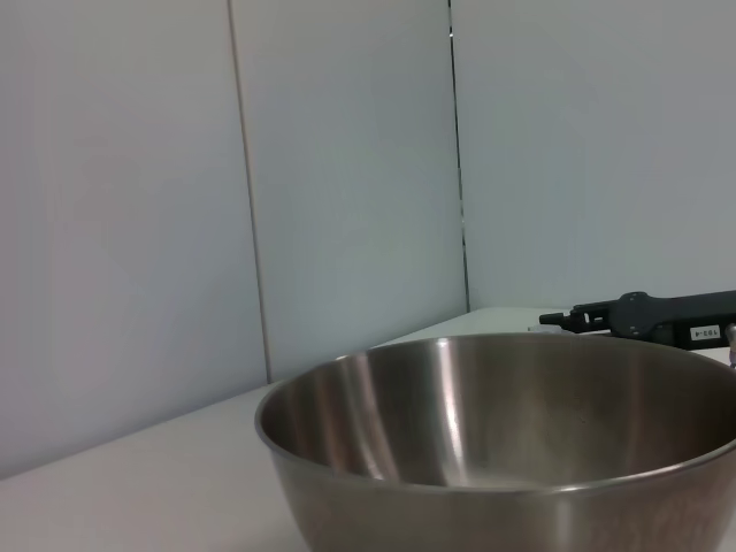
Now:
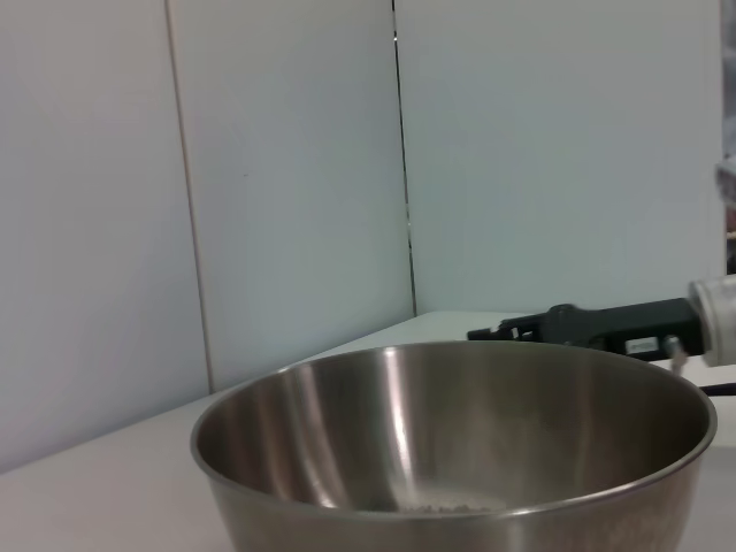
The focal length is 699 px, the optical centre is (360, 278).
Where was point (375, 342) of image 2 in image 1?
[429, 333]
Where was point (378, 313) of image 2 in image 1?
[432, 308]
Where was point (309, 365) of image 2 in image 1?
[365, 353]
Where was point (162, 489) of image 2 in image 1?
[225, 470]
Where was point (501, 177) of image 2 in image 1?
[558, 173]
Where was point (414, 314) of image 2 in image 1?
[468, 309]
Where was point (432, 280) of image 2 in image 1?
[486, 276]
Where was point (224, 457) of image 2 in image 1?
[285, 436]
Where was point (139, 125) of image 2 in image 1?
[204, 125]
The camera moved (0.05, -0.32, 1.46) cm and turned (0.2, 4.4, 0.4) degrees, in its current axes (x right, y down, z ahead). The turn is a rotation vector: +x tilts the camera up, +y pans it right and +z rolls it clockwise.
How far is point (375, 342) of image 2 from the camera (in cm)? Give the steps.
In image 1: (429, 333)
Lens distortion: small
Corrected for the turn = (429, 333) rotated by (-0.2, -4.4, -0.4) degrees = (376, 335)
Disparity in y = 335 - 342 = -7 px, too small to triangulate
Depth by eye ~ 83.7 cm
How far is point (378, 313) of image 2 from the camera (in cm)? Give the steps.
In image 1: (432, 308)
Lens distortion: small
Corrected for the turn = (432, 308) rotated by (-0.2, -4.4, -0.4) degrees = (378, 310)
Disparity in y = 310 - 313 = -3 px, too small to triangulate
Depth by eye ~ 92.5 cm
